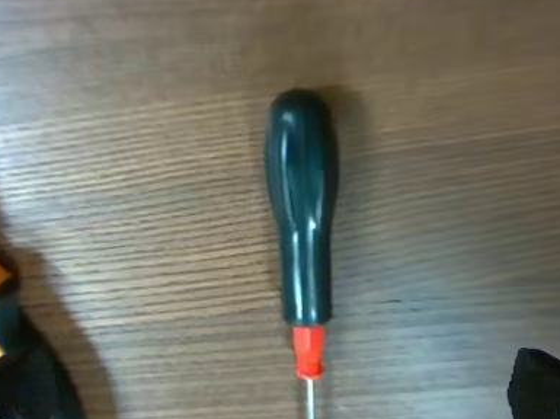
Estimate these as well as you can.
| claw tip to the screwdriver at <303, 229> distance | 60 millimeters |
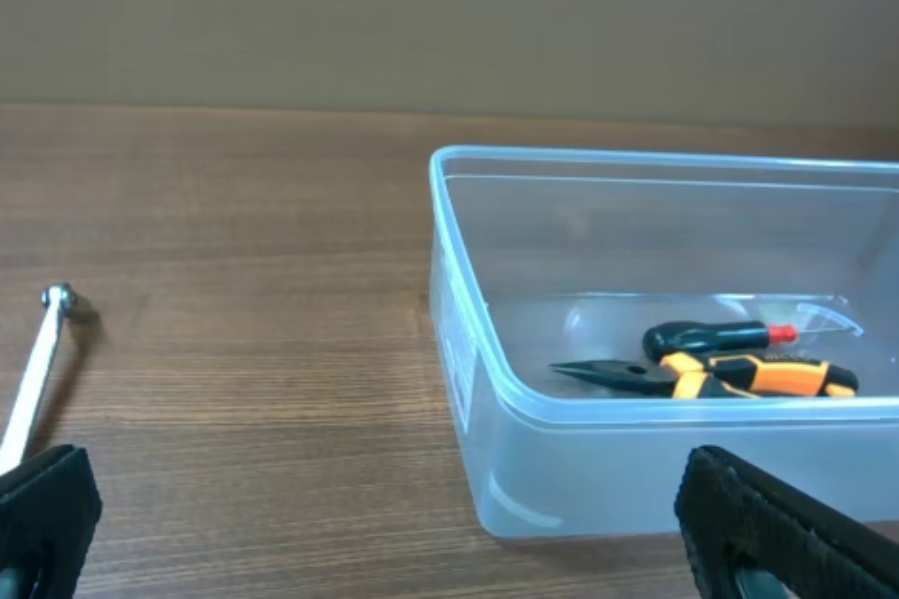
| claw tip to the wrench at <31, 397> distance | 256 millimeters |
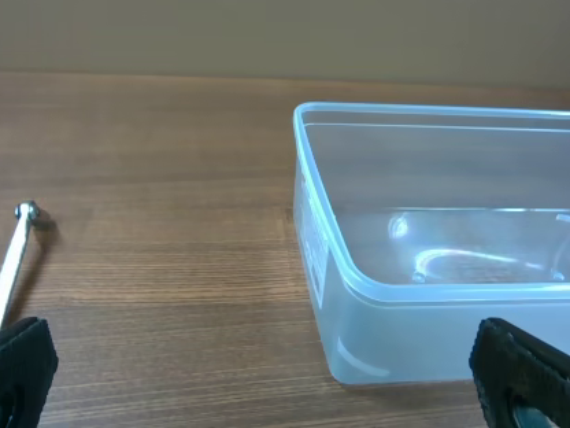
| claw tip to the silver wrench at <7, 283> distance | 255 millimeters |
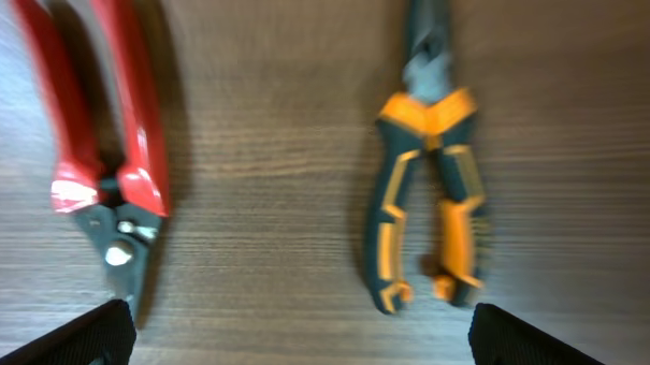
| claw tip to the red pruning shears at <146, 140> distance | 102 millimeters |
